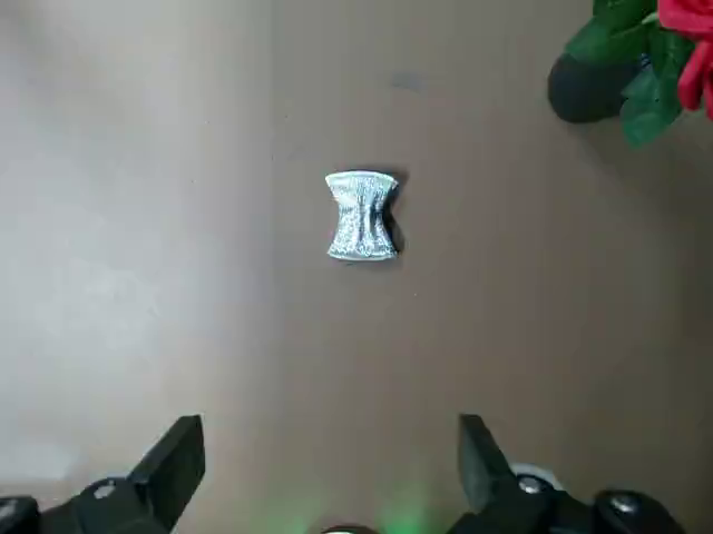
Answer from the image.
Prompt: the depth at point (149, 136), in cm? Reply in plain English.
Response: Seen from the camera, point (149, 136) lies at a depth of 58.4cm.

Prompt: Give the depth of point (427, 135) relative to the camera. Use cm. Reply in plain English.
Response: From where the picture was taken, point (427, 135) is about 57.5cm away.

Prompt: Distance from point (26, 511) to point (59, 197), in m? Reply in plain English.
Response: A string stretched from point (59, 197) to point (26, 511) would measure 0.638m.

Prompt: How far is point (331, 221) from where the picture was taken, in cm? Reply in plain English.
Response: Looking through the camera, point (331, 221) is about 60.1cm away.

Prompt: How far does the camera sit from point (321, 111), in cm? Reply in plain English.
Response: Measured from the camera, point (321, 111) is 57.2cm away.

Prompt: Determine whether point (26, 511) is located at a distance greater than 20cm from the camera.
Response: No.

